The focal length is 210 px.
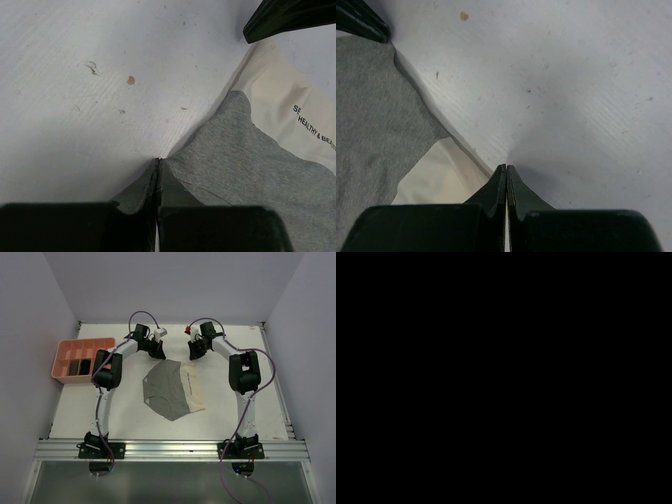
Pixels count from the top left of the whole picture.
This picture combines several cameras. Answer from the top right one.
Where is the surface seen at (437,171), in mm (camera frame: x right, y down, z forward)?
(-59, 34, 169)

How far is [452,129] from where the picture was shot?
162 millimetres

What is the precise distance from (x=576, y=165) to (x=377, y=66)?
172 mm

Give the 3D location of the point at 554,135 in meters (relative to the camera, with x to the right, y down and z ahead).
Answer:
(0.033, 0.004, 0.146)

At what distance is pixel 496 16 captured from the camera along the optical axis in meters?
0.137

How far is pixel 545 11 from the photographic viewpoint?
0.130 metres

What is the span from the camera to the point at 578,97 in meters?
0.137

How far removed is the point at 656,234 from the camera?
5.62 inches

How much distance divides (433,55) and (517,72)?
65 millimetres

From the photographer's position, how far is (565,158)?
14.7cm

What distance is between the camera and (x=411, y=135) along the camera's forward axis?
16.8 cm

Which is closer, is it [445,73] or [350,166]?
[445,73]

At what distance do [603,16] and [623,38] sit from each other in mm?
18

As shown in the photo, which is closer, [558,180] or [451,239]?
[451,239]

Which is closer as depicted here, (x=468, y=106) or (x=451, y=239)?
(x=451, y=239)

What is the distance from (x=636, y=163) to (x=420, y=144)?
16.1 centimetres

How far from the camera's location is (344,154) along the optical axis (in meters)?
0.189

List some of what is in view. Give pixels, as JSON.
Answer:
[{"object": "cream band", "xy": [441, 175]}]
